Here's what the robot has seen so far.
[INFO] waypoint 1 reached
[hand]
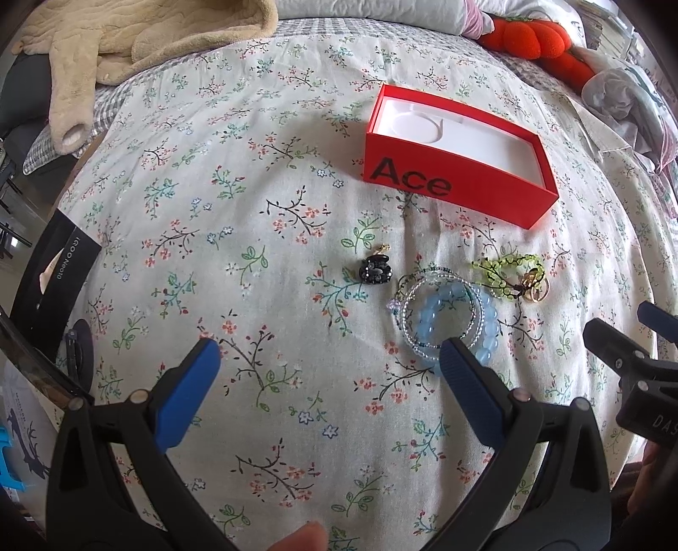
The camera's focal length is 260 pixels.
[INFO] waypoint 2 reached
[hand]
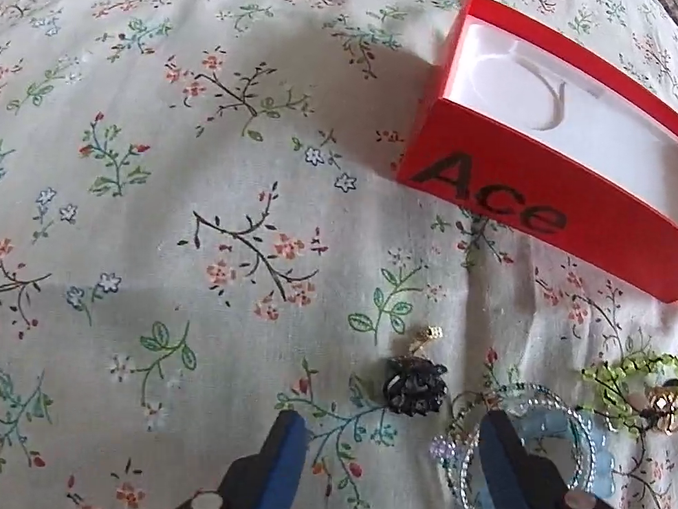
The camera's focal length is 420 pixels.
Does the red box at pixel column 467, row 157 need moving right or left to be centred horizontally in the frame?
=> left
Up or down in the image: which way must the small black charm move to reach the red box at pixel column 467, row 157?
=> up
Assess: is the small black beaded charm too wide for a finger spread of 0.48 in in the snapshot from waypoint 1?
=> yes
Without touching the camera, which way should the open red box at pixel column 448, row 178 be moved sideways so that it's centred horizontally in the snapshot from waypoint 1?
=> left
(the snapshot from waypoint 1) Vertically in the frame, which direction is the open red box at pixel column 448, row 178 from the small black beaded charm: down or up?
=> up
